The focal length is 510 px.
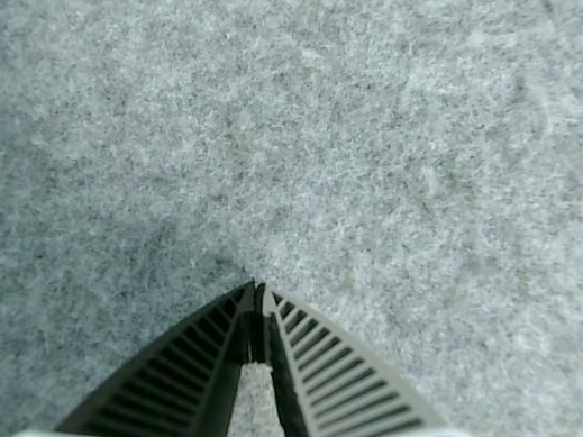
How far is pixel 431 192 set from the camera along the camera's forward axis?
0.445 feet

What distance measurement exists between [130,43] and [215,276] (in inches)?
2.74

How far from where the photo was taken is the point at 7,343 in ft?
0.43

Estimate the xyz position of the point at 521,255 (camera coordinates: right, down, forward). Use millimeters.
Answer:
(59, 9, 133)

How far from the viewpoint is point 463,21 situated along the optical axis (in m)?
0.13

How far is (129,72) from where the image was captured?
0.14 meters

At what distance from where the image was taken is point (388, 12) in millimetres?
134

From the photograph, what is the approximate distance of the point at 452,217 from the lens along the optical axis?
0.14 meters

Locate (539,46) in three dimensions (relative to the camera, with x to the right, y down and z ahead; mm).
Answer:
(66, -45, 138)

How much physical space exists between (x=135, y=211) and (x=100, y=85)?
0.04m

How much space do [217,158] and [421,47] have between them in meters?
0.06

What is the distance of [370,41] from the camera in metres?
0.13

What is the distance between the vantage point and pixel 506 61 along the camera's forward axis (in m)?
0.13

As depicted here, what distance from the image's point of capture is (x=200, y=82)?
14.1 cm

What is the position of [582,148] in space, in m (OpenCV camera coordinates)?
(0.073, -0.018, 0.132)

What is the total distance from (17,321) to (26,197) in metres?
0.03

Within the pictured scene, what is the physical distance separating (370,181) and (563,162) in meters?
0.05

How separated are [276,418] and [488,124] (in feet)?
0.30
